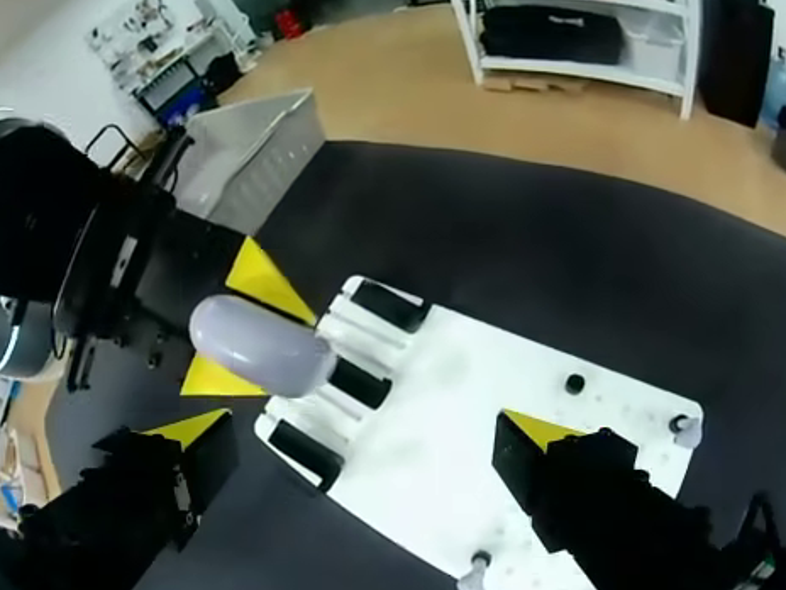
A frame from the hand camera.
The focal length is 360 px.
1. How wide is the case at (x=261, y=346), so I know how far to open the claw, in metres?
0.024 metres
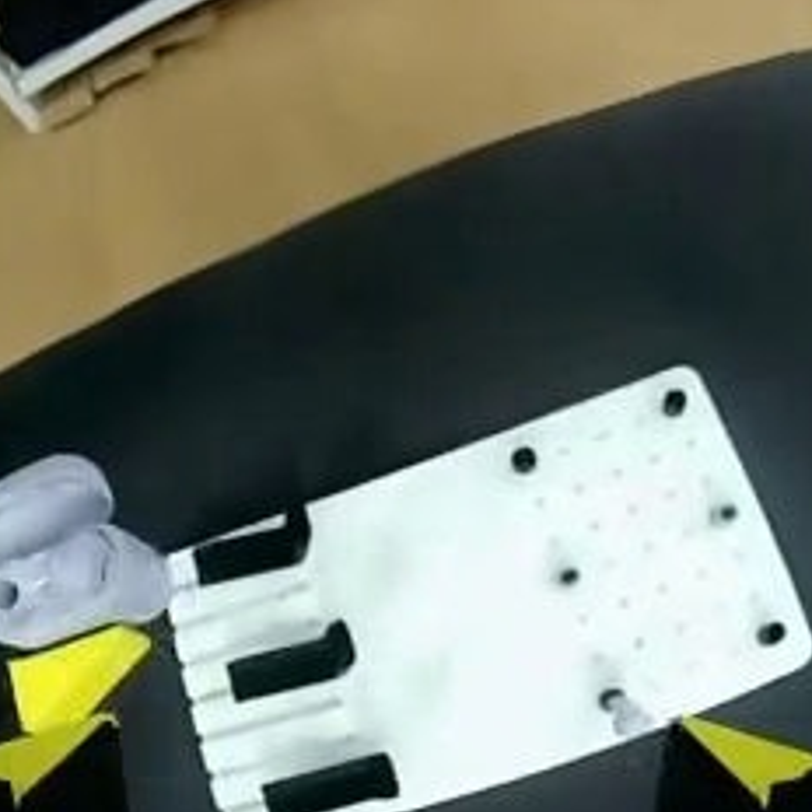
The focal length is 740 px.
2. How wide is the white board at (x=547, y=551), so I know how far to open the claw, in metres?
0.160 metres
